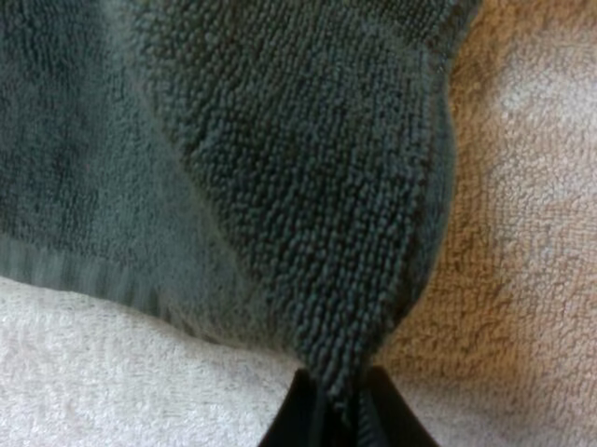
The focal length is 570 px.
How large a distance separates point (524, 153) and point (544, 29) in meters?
0.037

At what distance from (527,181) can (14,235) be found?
153 mm

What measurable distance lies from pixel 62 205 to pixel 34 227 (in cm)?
1.1

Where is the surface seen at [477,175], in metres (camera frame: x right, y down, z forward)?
(0.053, -0.018, 0.177)

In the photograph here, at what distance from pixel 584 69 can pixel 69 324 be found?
0.588 feet

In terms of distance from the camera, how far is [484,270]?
181 millimetres

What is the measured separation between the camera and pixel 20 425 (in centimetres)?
19.7

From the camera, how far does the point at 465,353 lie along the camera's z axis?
184 millimetres

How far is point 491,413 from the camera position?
0.620 ft

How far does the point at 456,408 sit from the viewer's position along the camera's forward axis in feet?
0.619

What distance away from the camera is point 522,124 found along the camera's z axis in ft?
0.571

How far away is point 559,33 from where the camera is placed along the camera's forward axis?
0.557 feet

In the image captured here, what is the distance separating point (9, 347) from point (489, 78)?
17.6cm

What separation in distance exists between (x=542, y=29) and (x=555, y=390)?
11.4 centimetres

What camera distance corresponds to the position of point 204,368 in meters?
0.190

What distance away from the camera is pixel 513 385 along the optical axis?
0.187 metres

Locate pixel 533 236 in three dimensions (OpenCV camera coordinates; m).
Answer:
(0.071, 0.001, 0.179)

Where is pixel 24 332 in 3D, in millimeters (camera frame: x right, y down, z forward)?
(-92, 33, 188)
